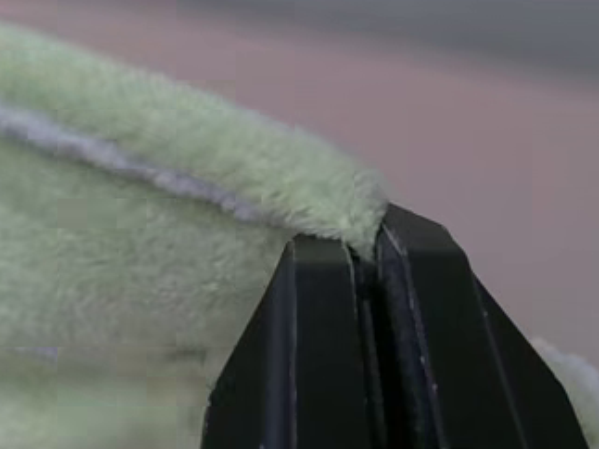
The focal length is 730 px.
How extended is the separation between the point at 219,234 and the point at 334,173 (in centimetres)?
1.7

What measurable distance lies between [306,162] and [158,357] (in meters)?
0.035

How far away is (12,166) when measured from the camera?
96mm

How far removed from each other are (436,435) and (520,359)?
0.040 feet

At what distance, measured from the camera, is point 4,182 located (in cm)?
9.7

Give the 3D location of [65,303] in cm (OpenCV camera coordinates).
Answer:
(-3.2, 1.1, 10.1)

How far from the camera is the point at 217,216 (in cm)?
9.5

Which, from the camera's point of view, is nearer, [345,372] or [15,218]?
[345,372]

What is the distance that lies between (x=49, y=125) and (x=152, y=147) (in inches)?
0.51

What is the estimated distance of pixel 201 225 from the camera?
9.6 centimetres

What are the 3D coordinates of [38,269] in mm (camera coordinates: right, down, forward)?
(-36, 6, 100)

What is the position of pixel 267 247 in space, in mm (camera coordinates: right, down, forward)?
(-4, 3, 94)

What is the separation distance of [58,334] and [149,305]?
0.014m

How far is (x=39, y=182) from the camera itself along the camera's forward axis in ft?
0.314

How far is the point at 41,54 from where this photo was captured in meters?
0.092

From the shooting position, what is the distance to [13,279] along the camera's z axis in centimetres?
10.1

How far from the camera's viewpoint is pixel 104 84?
9.2 centimetres

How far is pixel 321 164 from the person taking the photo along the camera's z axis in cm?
9.2
